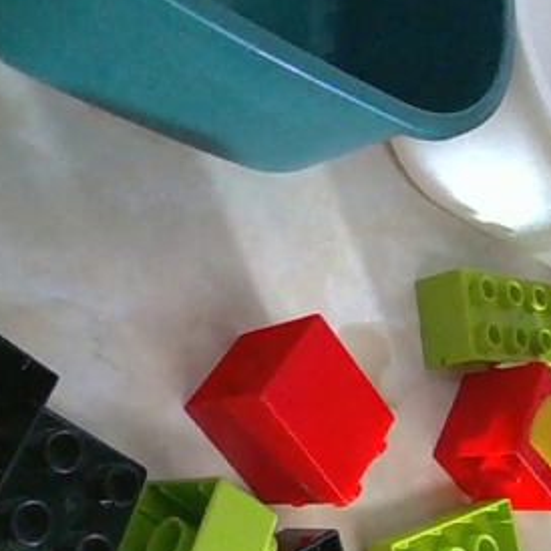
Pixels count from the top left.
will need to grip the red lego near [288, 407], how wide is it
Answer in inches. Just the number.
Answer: 2.0
